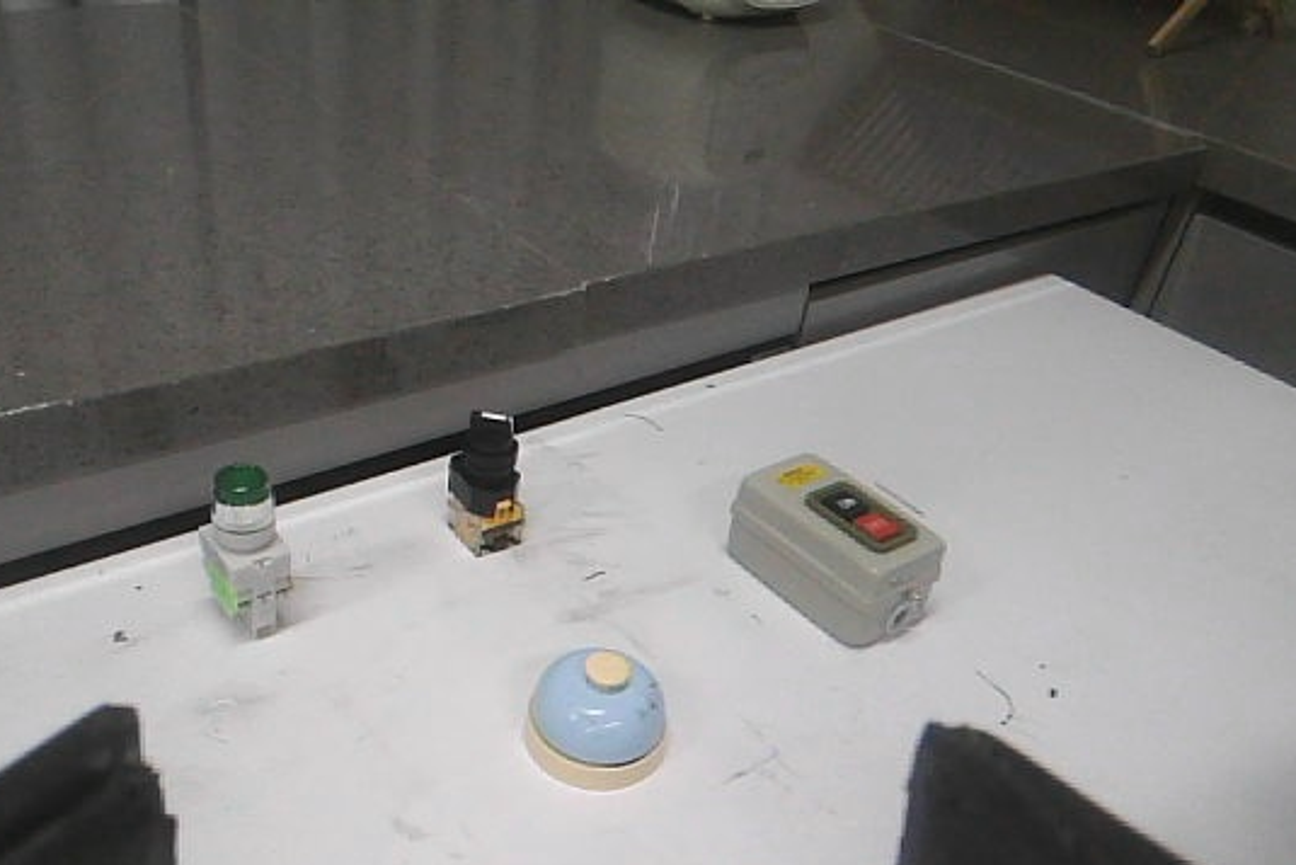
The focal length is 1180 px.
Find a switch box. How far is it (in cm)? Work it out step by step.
Position in the image: (819, 539)
Edge pixels: (740, 489), (924, 611)
Apparent size = √((924 - 740)² + (611 - 489)²) = 221 px
Physical size ≈ 11.0 cm
Distance = focal length · physical size / apparent size = 1180 · 11.0 / 221 = 58.7 cm
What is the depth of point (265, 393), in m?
0.593
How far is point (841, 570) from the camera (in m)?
0.579
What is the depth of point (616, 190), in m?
0.810
